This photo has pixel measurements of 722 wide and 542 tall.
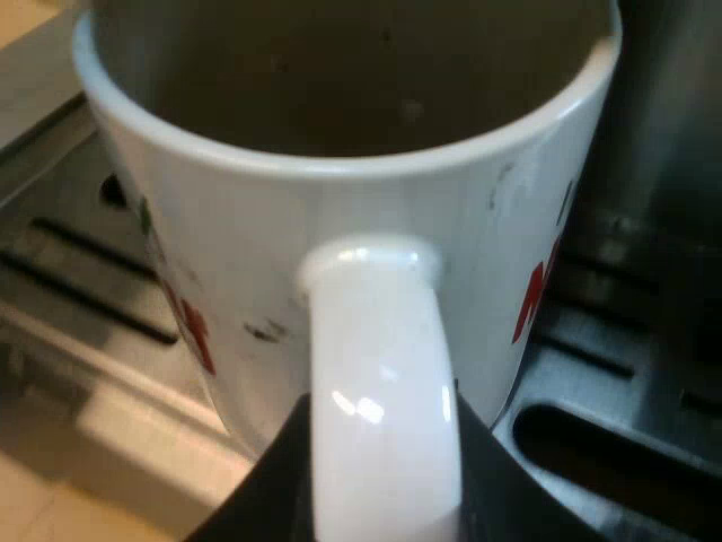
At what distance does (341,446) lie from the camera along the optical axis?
0.081 m

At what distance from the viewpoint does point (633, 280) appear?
0.200 m

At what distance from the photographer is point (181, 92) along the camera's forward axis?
0.466 feet

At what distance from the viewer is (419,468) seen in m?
0.079

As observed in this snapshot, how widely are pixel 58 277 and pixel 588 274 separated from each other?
15.7cm

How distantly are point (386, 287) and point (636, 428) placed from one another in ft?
0.340

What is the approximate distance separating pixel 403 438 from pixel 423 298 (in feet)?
0.070

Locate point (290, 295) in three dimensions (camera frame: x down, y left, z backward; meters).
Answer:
(0.002, 0.012, -0.105)

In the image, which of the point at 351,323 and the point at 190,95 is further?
the point at 190,95

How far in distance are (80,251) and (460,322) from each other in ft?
0.462

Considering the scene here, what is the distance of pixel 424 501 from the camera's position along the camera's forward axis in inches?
3.04

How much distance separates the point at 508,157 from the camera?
3.80 inches

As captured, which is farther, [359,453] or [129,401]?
[129,401]

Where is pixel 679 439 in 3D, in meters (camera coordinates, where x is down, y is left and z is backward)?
(0.038, -0.074, -0.167)

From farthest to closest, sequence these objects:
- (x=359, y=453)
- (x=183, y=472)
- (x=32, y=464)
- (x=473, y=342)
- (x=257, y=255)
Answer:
(x=32, y=464) → (x=183, y=472) → (x=473, y=342) → (x=257, y=255) → (x=359, y=453)

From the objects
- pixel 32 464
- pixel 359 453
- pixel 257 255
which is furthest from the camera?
pixel 32 464

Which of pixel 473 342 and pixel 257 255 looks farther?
pixel 473 342

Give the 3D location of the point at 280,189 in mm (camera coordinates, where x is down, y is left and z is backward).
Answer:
(-12, 12, -90)

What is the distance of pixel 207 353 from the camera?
0.439 feet

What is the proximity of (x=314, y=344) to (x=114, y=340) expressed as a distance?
120mm

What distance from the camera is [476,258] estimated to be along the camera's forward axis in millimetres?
109

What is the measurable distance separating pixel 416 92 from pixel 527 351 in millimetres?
73

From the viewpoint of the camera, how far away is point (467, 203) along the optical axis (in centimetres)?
9.8
